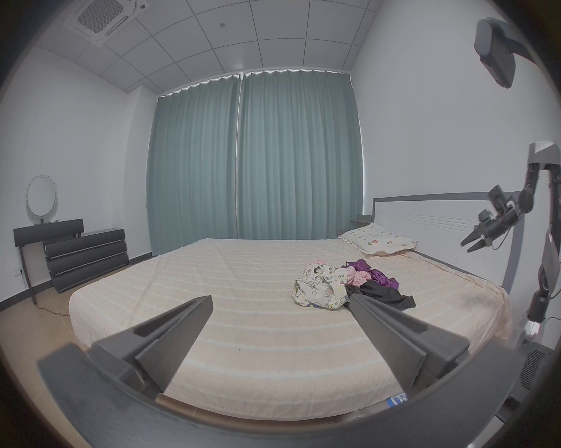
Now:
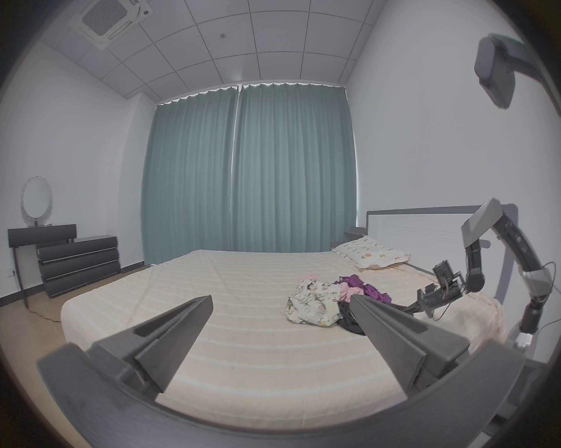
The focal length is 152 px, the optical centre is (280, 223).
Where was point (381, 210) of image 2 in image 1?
[387, 197]
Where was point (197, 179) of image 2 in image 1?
[202, 169]
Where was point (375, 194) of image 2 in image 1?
[381, 180]
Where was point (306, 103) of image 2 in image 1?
[310, 90]
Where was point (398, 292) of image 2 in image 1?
[405, 277]
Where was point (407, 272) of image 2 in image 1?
[414, 259]
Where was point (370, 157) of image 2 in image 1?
[376, 144]
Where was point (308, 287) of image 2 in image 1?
[315, 270]
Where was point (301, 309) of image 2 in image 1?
[308, 292]
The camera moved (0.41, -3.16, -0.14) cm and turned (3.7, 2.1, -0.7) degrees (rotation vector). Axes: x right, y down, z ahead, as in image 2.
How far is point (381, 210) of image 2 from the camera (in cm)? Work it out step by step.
In image 1: (387, 197)
Lens distortion: too large to triangulate
Estimated depth ≈ 133.7 cm
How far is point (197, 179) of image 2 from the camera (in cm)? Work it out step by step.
In image 1: (202, 169)
Lens distortion: too large to triangulate
Estimated depth ≈ 194.1 cm
